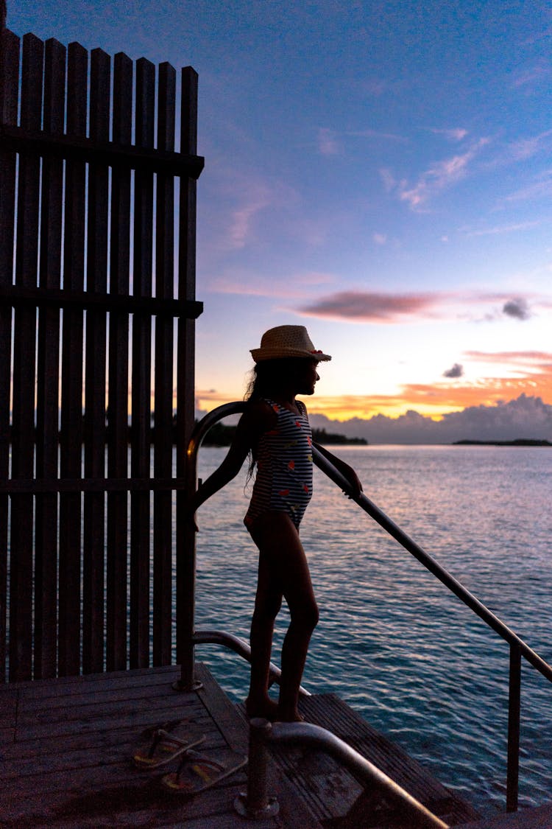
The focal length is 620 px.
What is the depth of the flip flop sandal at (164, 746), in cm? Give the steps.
Edges: (146, 770), (202, 735)
Physical size ≈ 26.0 cm
Size in pixels = √((202 - 146)² + (770 - 735)²) = 66 px
Distance from the camera = focal length · physical size / size in pixels = 620 · 26.0 / 66 = 244.2 cm
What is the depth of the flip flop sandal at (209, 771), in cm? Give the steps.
Edges: (161, 785), (246, 758)
Physical size ≈ 33.1 cm
Size in pixels = √((246 - 161)² + (785 - 758)²) = 89 px
Distance from the camera = focal length · physical size / size in pixels = 620 · 33.1 / 89 = 230.6 cm
